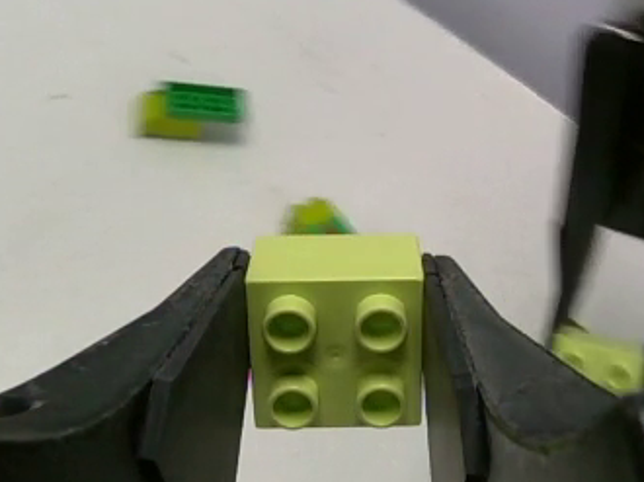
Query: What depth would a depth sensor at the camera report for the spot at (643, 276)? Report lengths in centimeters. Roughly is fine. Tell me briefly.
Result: Close to 65 centimetres.
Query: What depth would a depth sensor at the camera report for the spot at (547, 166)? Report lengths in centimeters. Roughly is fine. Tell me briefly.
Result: Close to 71 centimetres.
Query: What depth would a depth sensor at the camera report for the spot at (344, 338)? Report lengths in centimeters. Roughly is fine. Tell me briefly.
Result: Close to 14 centimetres.
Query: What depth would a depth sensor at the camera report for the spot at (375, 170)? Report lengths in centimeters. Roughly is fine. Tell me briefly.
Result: Close to 64 centimetres.
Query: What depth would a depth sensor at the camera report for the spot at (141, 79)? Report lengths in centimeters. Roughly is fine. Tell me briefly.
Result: Close to 63 centimetres.
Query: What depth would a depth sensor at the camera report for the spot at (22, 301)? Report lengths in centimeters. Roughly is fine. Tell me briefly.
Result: Close to 49 centimetres.
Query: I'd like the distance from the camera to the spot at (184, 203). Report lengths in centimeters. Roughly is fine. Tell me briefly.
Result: Approximately 57 centimetres.
